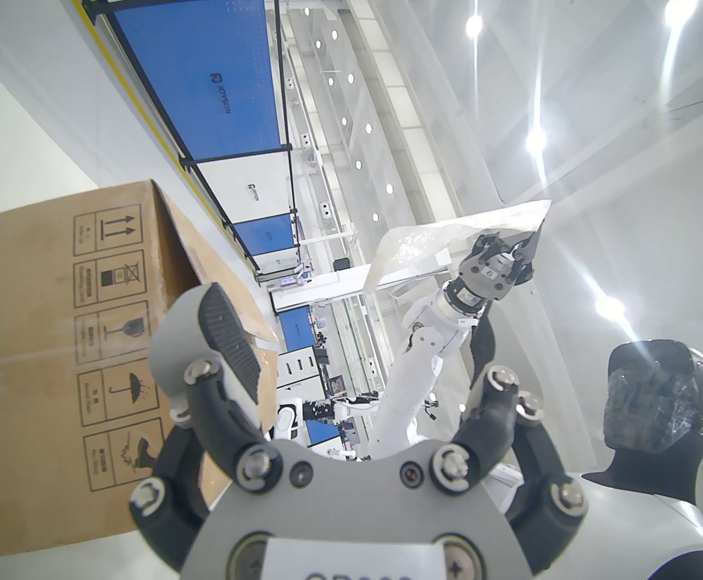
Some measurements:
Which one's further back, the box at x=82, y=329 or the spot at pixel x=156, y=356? When the box at x=82, y=329 and the spot at pixel x=156, y=356 are compared by camera distance, the farther is the box at x=82, y=329.
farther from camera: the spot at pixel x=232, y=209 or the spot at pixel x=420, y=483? Depth comparison of the spot at pixel x=232, y=209 and the spot at pixel x=420, y=483: the farther is the spot at pixel x=232, y=209.
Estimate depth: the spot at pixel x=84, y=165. The image puts the spot at pixel x=84, y=165 at a depth of 3.9 feet.
